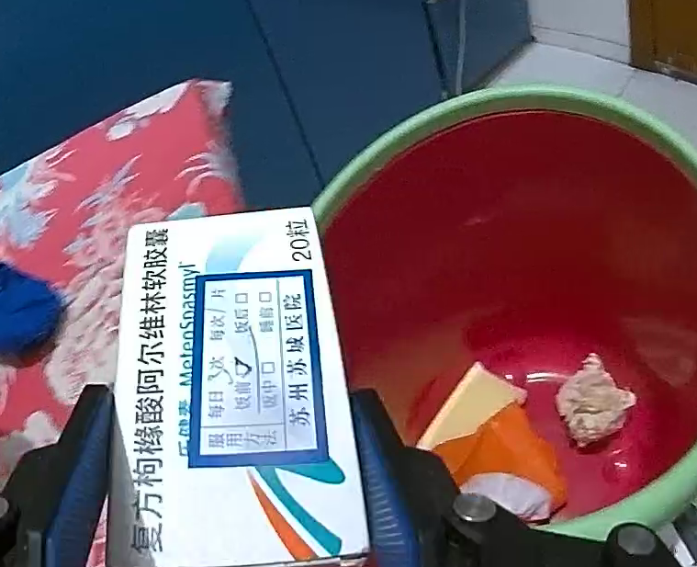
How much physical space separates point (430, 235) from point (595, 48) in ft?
3.87

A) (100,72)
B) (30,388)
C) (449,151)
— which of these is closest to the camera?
(30,388)

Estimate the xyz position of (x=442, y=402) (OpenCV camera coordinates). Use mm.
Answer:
(80, 98, 463)

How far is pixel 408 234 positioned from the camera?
357 mm

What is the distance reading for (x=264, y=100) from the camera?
861mm

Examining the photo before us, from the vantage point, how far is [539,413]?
434 millimetres

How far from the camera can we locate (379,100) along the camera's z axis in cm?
104.5

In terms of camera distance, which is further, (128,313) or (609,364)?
(609,364)

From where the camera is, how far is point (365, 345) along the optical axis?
1.235 ft

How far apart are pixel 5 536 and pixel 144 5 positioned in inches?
29.53

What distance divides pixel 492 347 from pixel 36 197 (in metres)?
0.38

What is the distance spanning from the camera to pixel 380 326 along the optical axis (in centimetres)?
38.4

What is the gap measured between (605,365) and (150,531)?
1.329ft

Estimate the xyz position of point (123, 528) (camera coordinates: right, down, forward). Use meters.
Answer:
(-0.040, 0.047, 0.092)

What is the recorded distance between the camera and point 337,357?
4.68 inches

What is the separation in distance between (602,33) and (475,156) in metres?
1.16

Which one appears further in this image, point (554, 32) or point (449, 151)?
point (554, 32)

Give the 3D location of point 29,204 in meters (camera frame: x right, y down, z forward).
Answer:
(-0.228, -0.057, 0.358)

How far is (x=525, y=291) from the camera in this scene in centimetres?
41.7

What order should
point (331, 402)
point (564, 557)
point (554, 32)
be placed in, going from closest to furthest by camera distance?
1. point (564, 557)
2. point (331, 402)
3. point (554, 32)

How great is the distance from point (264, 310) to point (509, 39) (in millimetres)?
1352

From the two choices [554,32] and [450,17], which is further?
[554,32]

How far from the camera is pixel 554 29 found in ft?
4.20
